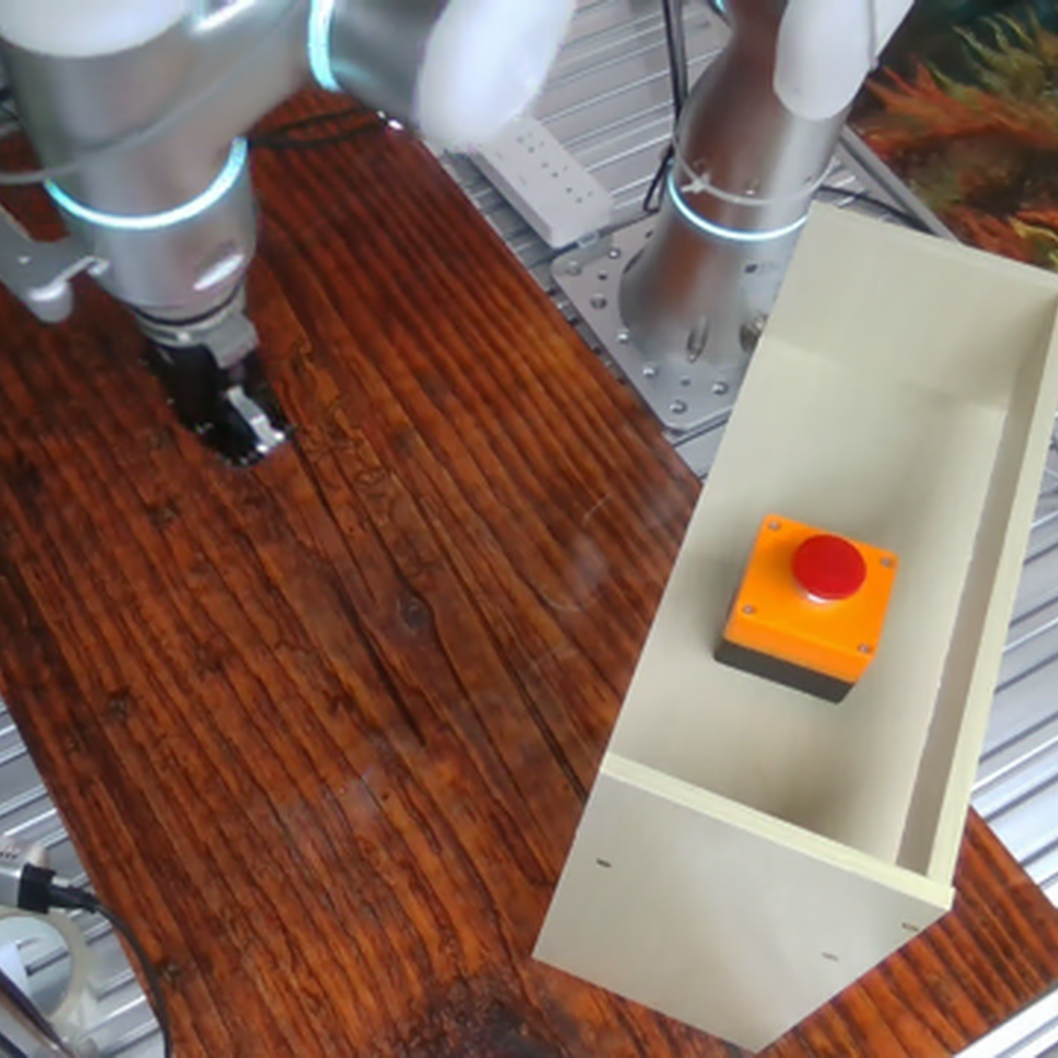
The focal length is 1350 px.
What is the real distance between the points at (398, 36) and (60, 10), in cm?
14.7
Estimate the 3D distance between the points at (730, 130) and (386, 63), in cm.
49.9
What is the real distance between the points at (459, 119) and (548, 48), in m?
0.058
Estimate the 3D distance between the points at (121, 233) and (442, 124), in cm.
17.3
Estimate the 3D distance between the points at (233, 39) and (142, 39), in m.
0.051
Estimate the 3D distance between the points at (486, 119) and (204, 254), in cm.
16.6
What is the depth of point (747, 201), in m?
1.075
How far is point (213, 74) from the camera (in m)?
0.604
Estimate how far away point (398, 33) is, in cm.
59.7
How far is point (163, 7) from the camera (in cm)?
55.6
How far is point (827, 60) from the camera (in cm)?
94.3
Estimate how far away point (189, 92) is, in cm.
60.1
